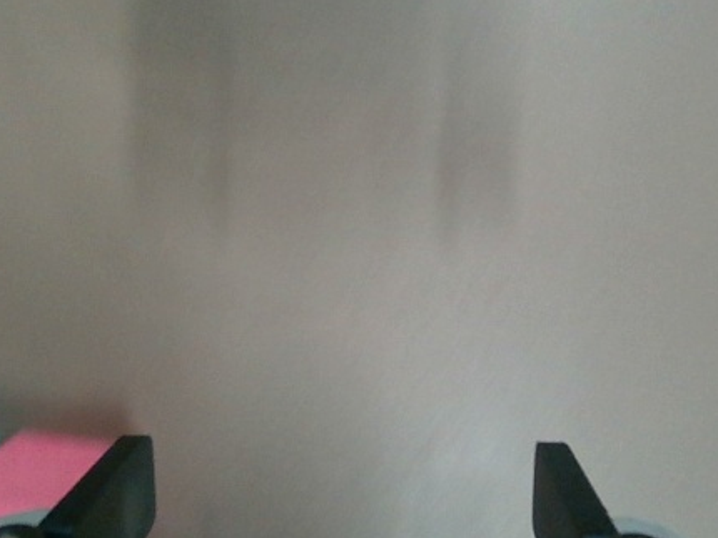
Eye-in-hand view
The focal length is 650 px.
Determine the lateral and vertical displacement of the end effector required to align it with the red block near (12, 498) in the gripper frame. Left by 13.4 cm and down by 4.8 cm.
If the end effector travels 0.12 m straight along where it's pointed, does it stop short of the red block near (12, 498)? No.
